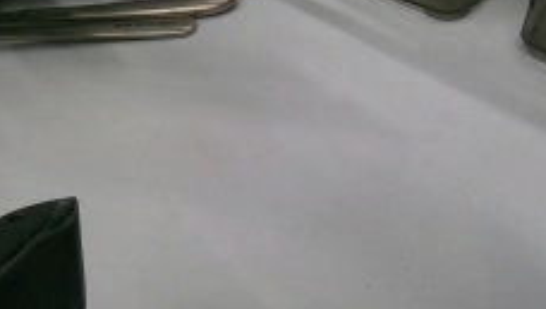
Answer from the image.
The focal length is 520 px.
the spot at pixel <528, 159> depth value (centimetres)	16
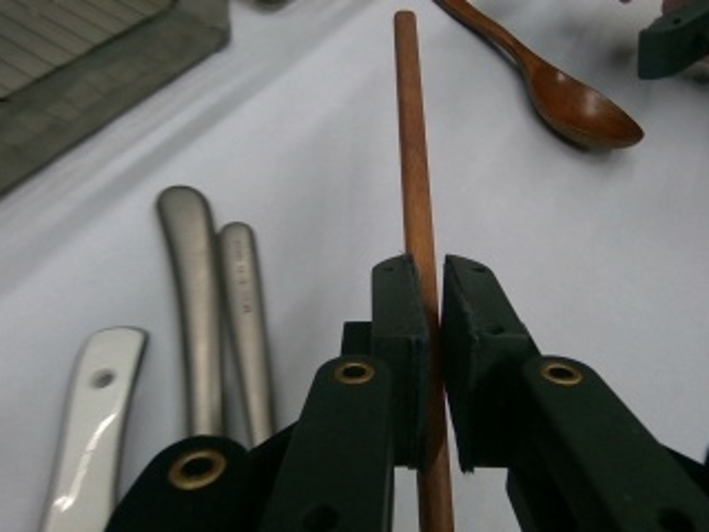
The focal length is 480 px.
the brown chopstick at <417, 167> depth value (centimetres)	13
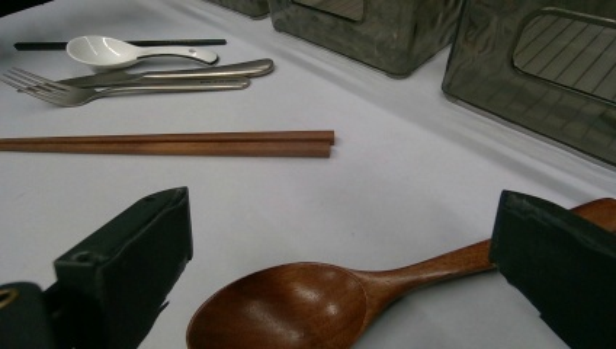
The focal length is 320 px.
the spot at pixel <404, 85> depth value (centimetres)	21
